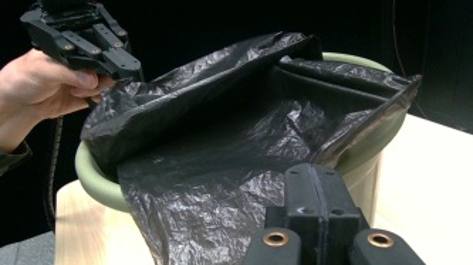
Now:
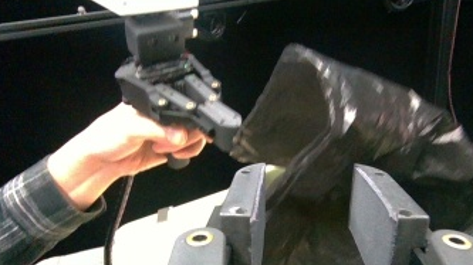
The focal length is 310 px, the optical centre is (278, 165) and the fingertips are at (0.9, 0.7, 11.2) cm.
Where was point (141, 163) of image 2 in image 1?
[61, 107]
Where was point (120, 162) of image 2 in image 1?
[38, 105]
